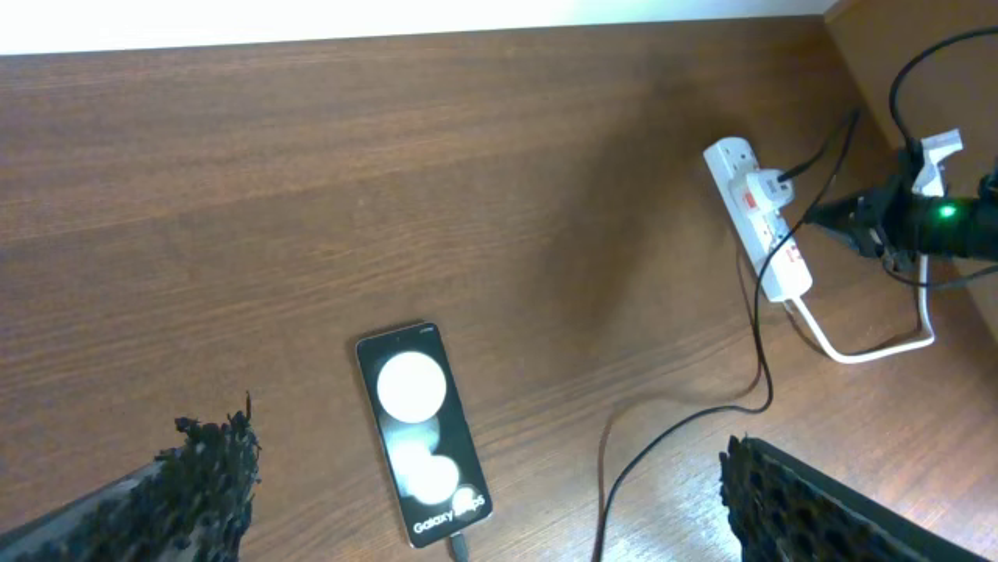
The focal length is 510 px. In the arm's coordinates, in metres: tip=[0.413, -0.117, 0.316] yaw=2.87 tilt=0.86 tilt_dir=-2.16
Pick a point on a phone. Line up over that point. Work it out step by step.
Phone: pixel (445, 501)
Going straight down, the gripper lands at: (346, 463)
Gap right in the picture ≈ 0.077 m
Gap up in the picture ≈ -0.027 m
Picture right, in the arm's axes = (cos(yaw), sin(yaw)) = (cos(2.87), sin(2.87)) = (-0.963, 0.268)
Picture up, in the arm's axes = (-sin(yaw), cos(yaw)) = (-0.268, -0.963)
Move = gap right × picture right + gap up × picture up = 0.077 × (-0.963, 0.268) + (-0.027) × (-0.268, -0.963) = (-0.067, 0.047) m
Goal = tip + move = (0.413, -0.117) + (-0.067, 0.047) = (0.346, -0.070) m
Length of the move = √((-0.067)² + 0.047²) = 0.082 m
Lined up to begin with (within 0.02 m)? 0.082 ≥ 0.02, so no
